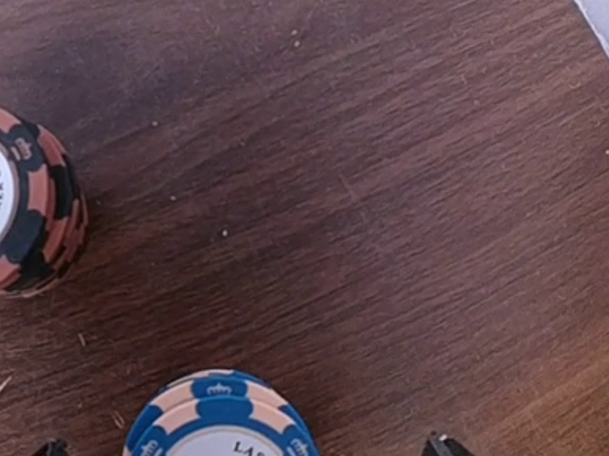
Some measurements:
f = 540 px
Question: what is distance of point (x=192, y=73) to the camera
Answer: Around 14.3 centimeters.

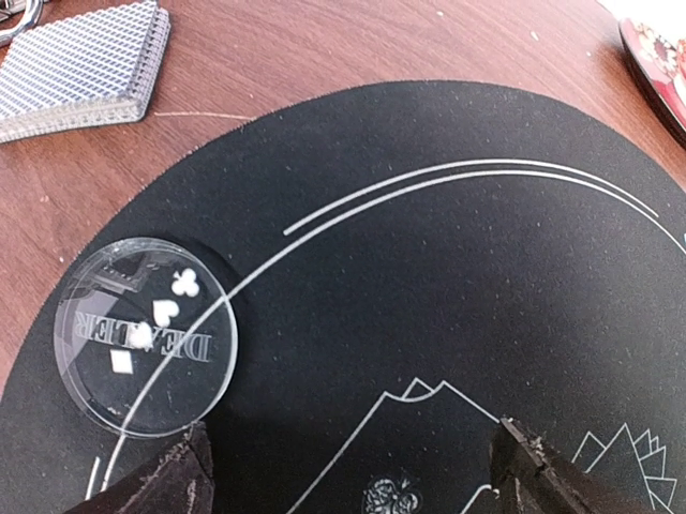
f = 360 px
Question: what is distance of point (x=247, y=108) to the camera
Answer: Around 13.2 centimeters.

